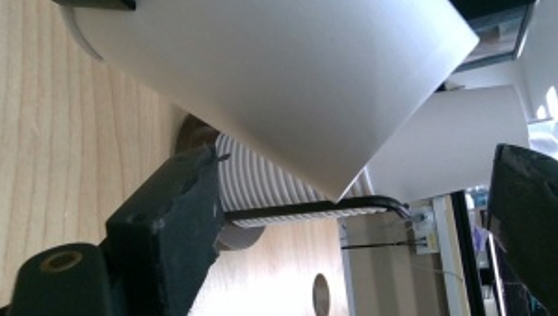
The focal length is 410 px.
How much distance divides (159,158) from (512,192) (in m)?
0.196

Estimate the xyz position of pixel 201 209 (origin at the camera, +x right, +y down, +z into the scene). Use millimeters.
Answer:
(-19, 13, 103)

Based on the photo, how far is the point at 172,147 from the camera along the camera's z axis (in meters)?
0.259

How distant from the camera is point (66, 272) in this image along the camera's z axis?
7.7cm

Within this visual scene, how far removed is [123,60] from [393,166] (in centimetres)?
16.8

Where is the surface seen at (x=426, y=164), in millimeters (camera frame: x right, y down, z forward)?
(83, 4, 219)

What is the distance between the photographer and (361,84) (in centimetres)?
6.5

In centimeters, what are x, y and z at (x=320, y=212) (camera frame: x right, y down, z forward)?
(2.5, 3.2, 23.6)

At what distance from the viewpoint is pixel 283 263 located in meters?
0.366

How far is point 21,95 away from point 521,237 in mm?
194

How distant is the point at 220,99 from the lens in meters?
0.080

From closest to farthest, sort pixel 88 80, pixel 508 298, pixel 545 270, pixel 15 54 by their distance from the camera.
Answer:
pixel 545 270 → pixel 15 54 → pixel 88 80 → pixel 508 298

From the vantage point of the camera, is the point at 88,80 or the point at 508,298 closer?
the point at 88,80

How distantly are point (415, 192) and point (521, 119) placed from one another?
70 mm

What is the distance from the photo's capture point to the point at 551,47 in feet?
11.177

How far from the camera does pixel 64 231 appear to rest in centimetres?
18.7

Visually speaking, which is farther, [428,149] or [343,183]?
[428,149]

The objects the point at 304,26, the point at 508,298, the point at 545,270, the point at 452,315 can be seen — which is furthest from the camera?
the point at 508,298

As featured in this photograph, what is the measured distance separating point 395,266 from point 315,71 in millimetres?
1535

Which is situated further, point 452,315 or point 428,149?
point 452,315

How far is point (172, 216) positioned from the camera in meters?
0.087

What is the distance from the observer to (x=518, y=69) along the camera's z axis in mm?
3593
